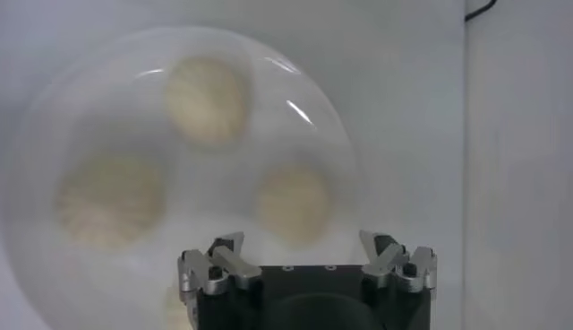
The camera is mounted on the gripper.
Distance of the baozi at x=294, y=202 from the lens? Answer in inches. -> about 12.4 in
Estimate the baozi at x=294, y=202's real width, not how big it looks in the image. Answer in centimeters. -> about 8.2 cm
